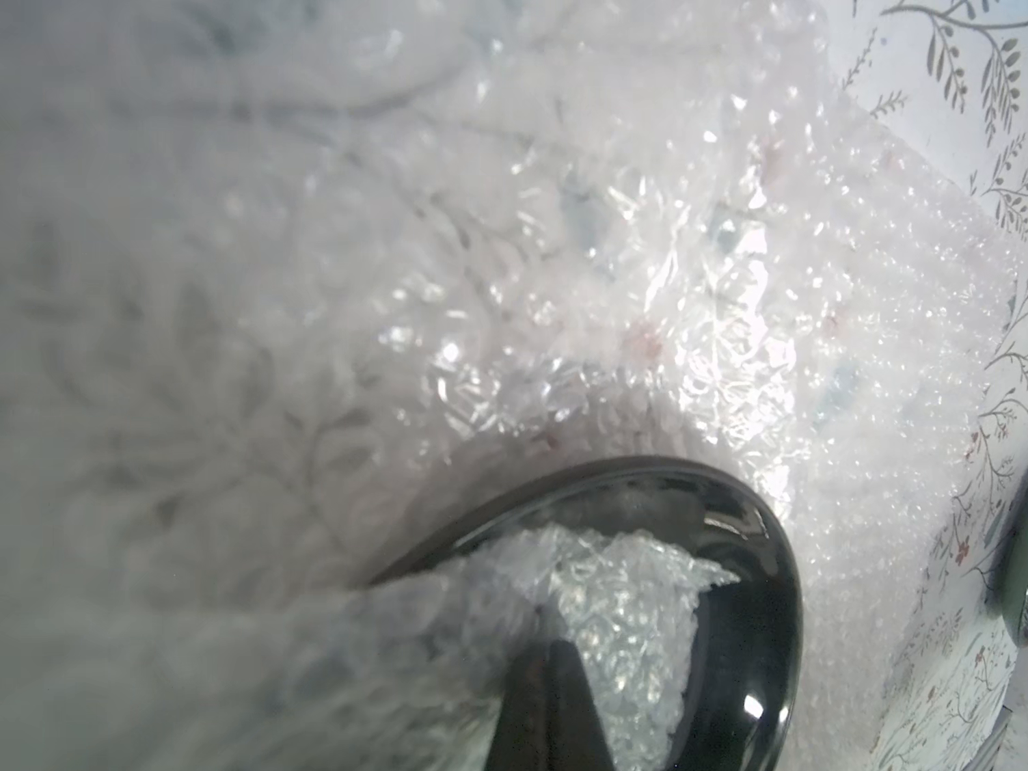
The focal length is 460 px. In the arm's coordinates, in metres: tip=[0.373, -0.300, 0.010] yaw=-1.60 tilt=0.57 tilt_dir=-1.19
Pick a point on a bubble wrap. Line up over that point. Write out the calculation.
Bubble wrap: at (354, 263)
Where the gripper would land: (562, 657)
Error right in the picture ≈ -0.032 m
Error up in the picture ≈ 0.074 m
Picture right, in the arm's axes = (cos(yaw), sin(yaw)) = (cos(-1.60), sin(-1.60)) = (-0.029, -1.000)
Picture up, in the arm's axes = (-sin(yaw), cos(yaw)) = (1.000, -0.029)
Move = error right × picture right + error up × picture up = -0.032 × (-0.029, -1.000) + 0.074 × (1.000, -0.029) = (0.075, 0.030) m
New position = tip + move = (0.373, -0.300) + (0.075, 0.030) = (0.448, -0.270) m
Distance to move = √(0.075² + 0.030²) = 0.081 m
Lined up before the move (within 0.02 m)? 0.081 ≥ 0.02, so no
